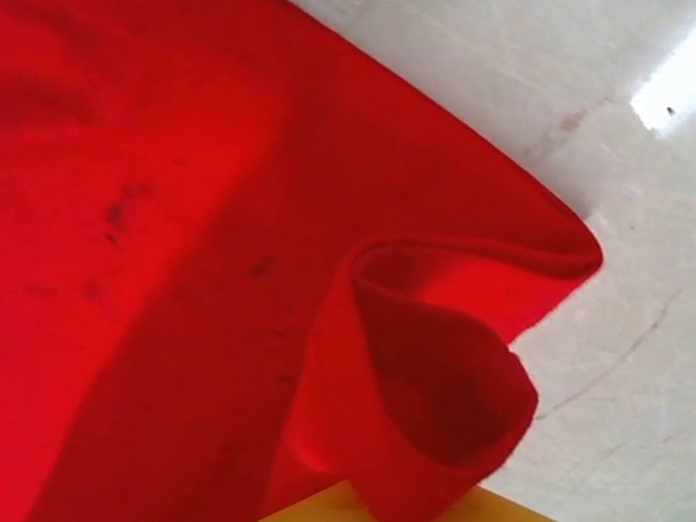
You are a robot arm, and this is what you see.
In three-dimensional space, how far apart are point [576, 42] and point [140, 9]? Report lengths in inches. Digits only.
3.4

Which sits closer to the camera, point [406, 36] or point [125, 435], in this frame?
point [406, 36]

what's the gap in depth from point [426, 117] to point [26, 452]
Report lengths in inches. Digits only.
2.6

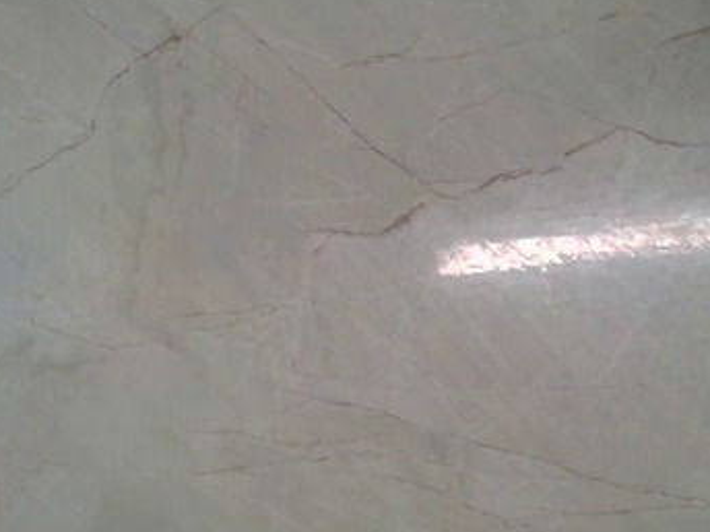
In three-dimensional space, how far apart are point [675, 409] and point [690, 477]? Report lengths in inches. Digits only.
0.8

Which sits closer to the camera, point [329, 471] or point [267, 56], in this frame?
point [267, 56]

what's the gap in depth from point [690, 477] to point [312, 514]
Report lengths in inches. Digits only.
3.0

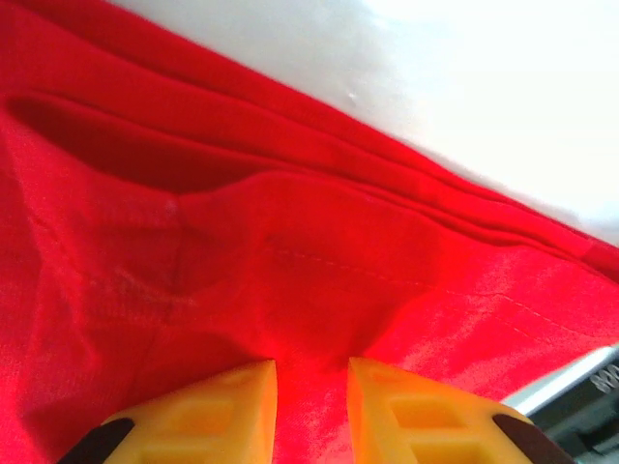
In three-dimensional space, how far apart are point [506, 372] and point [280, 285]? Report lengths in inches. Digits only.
3.1

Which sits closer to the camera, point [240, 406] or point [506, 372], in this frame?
point [240, 406]

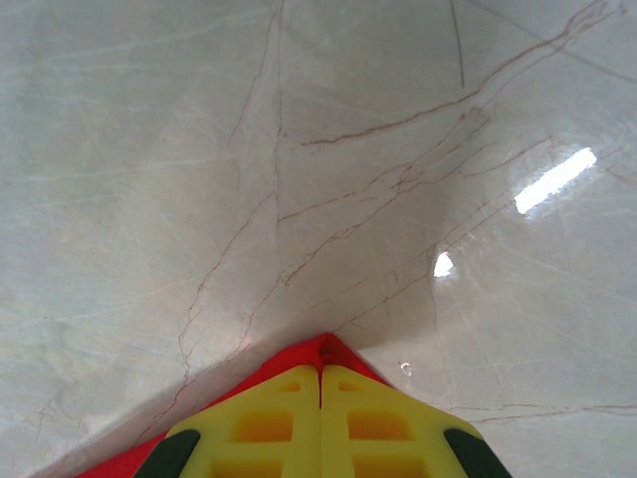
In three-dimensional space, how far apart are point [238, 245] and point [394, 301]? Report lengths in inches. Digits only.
1.4

